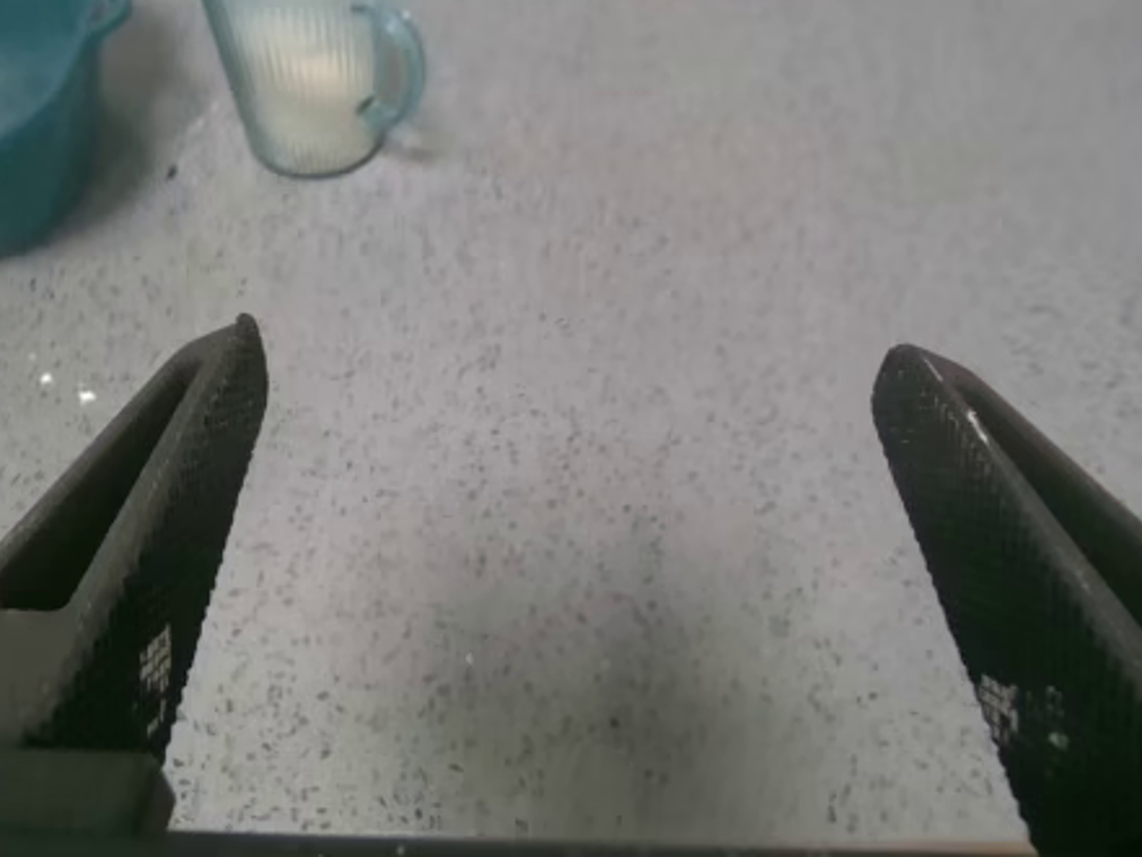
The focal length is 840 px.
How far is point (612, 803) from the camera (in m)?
0.27
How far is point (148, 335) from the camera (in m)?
0.37
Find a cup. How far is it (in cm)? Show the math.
Location: (299, 42)
Opposite edges: (222, 64), (399, 5)
Span in pixels = √((399 − 222)² + (64 − 5)²) = 187 px
Actual span ≈ 8.5 cm
Depth = focal length × actual span / span in pixels = 840 × 8.5 / 187 = 38.2 cm
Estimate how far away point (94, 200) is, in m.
0.41
